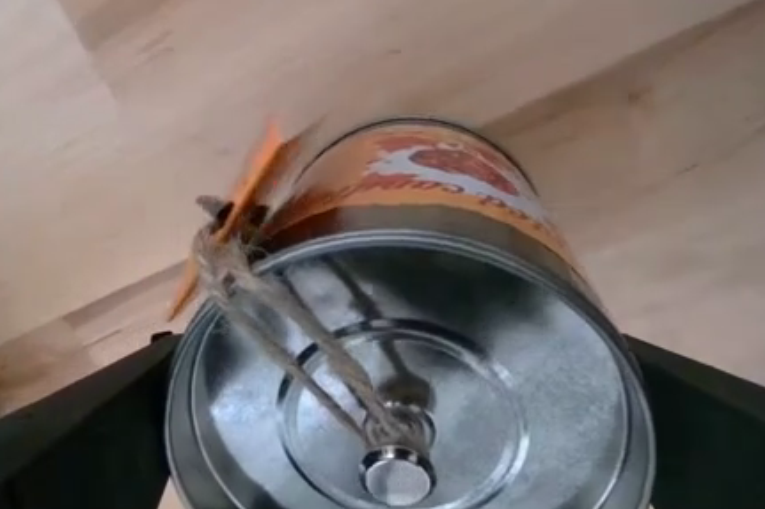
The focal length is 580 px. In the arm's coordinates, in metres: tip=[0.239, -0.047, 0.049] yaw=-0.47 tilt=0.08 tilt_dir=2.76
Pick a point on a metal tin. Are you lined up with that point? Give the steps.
Metal tin: at (398, 403)
Where the gripper would land: (402, 364)
Error right in the picture ≈ 0.000 m
Error up in the picture ≈ 0.007 m (measured in the arm's xy plane; from this camera angle, the point appears below the landing spot)
Picture right, in the arm's axes = (cos(yaw), sin(yaw)) = (cos(-0.47), sin(-0.47)) = (0.892, -0.453)
Picture up, in the arm's axes = (-sin(yaw), cos(yaw)) = (0.453, 0.892)
Move = error right · picture right + error up · picture up = 0.000 · (0.892, -0.453) + 0.007 · (0.453, 0.892) = (0.003, 0.006) m
Goal = tip + move = (0.239, -0.047) + (0.003, 0.006) = (0.242, -0.041) m
Length of the move = √(0.003² + 0.006²) = 0.007 m
Lined up (within 0.02 m)? 0.007 < 0.02, so yes
